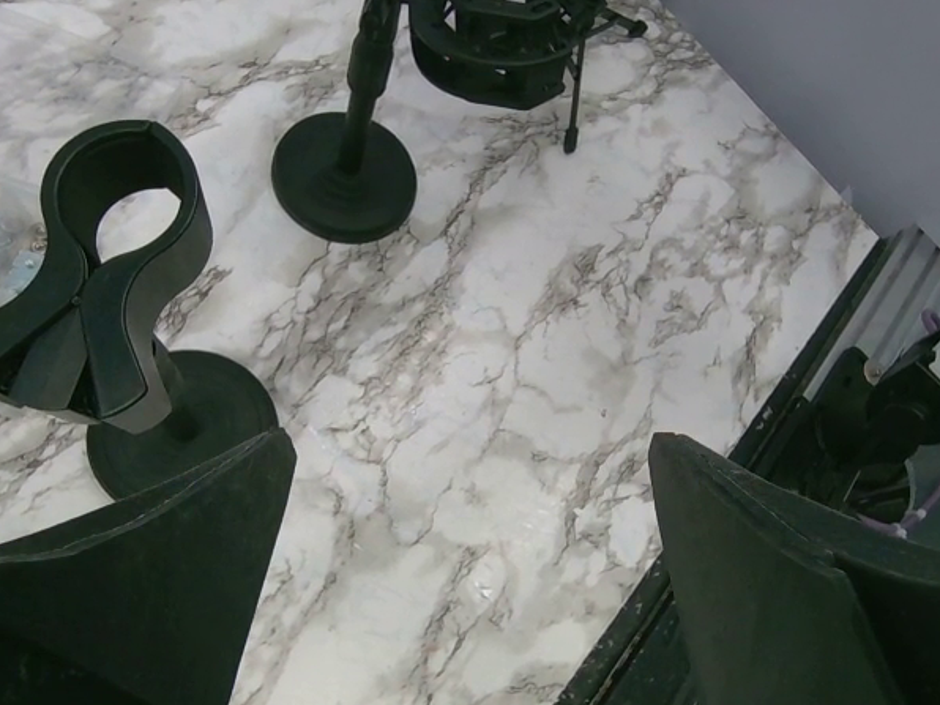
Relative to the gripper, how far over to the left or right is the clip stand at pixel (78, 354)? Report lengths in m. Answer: From here, 0.119 metres left.
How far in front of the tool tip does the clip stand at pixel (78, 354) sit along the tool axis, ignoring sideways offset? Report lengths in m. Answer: 0.039 metres forward.
